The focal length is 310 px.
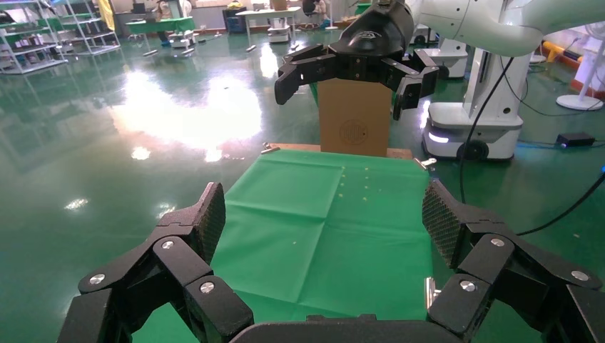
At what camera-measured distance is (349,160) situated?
1134 mm

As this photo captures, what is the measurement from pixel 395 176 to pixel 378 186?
0.322 feet

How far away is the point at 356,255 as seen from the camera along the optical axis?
754 millimetres

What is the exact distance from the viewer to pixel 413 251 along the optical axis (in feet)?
2.533

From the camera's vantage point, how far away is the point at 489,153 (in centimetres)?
224.6

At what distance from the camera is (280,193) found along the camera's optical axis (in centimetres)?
95.6

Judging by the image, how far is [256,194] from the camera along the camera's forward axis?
948mm

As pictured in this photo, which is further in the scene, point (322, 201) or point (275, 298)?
point (322, 201)

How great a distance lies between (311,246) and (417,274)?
25.7 centimetres

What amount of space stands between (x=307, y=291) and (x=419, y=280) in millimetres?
258

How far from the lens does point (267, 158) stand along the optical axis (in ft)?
3.679

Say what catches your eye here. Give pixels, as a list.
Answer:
- brown box (354, 118)

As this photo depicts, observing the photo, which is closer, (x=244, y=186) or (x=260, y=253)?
(x=260, y=253)

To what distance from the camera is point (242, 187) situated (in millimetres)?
973

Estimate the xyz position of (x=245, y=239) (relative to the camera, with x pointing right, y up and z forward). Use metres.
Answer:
(-0.148, -0.163, 0.788)

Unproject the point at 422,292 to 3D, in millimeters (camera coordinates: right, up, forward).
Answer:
(259, -254, 669)

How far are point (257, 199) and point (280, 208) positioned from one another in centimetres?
8.4
